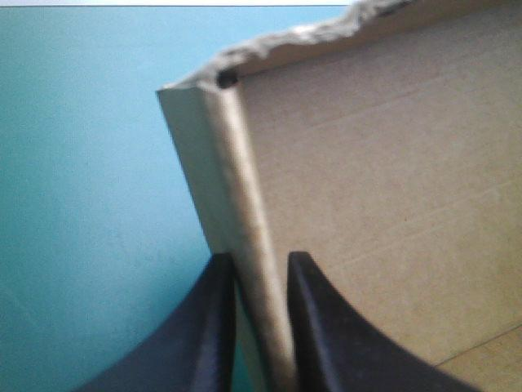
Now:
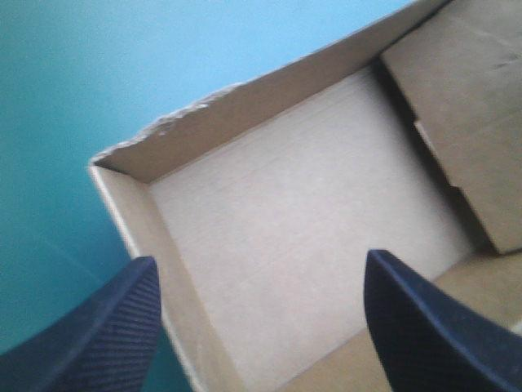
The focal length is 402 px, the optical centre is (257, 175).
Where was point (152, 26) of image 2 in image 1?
[125, 112]
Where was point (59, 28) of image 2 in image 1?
[44, 98]
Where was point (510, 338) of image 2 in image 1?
on the gripper
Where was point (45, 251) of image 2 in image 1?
out of view
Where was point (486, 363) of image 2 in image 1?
on the gripper
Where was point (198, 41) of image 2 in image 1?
[161, 131]
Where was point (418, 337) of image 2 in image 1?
on the gripper
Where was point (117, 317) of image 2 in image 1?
on the gripper
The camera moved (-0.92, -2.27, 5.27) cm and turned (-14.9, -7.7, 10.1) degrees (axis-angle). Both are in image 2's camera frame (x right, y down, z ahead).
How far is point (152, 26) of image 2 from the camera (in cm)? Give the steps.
Same point in image 1: (125, 112)
Lens distortion: small
Corrected for the turn = (125, 112) rotated by (14.9, 7.7, -10.1) degrees = (157, 24)
Parallax in x = 157 - 152 = 5 px, too small to triangulate
Depth by eye ≈ 33.5 cm
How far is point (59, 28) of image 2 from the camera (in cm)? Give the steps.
Same point in image 1: (44, 98)
Lens distortion: small
Corrected for the turn = (44, 98) rotated by (14.9, 7.7, -10.1) degrees = (77, 27)
Parallax in x = 77 - 59 = 18 px
Pixels from centre = 77 - 257 = -180 px
Depth = (focal length * move right - pixels from centre * move ahead) / parallax = (402 * (-0.92) - (-180) * 5.27) / 18 = (-369.84 - (-948.6)) / 18 = 578.76 / 18 = 32.2 cm
